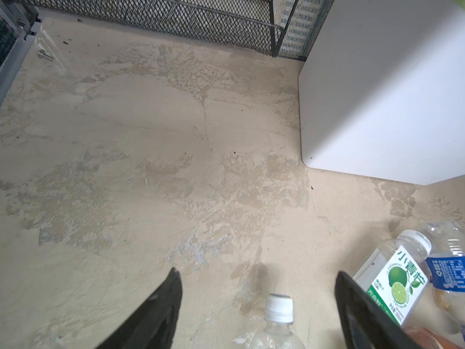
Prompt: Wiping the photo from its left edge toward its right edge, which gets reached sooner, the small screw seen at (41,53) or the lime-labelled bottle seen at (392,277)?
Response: the small screw

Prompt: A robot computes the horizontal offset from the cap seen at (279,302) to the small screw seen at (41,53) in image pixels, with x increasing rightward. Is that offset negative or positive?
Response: negative

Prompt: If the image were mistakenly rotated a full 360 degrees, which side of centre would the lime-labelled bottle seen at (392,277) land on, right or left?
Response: right

